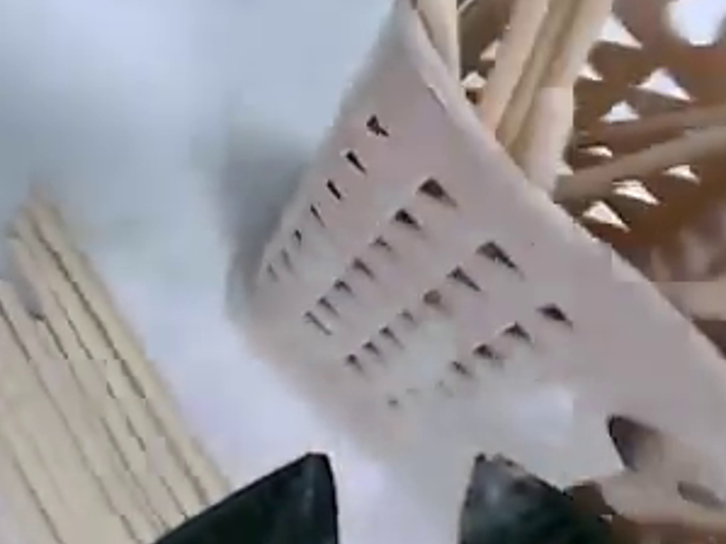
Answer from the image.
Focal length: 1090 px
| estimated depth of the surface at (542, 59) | 7 inches |
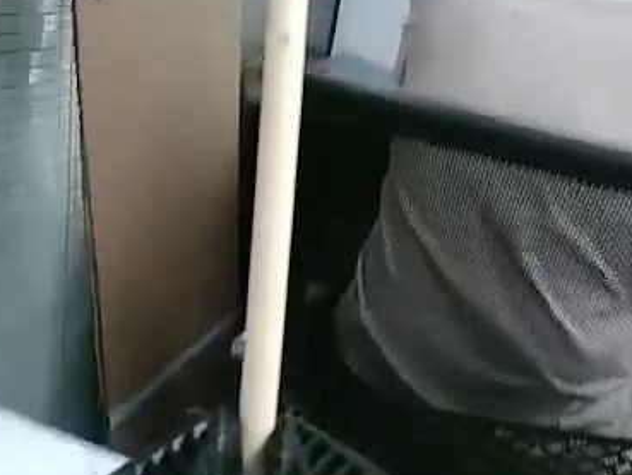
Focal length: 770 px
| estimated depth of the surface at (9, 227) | 44 inches |
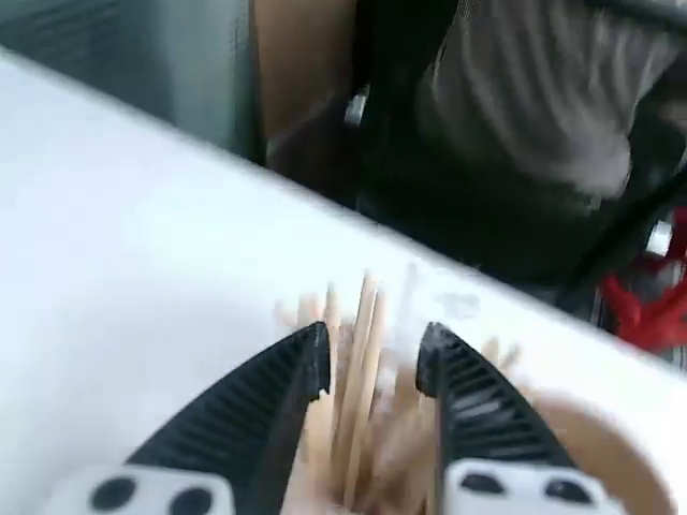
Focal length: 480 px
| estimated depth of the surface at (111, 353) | 14 inches |
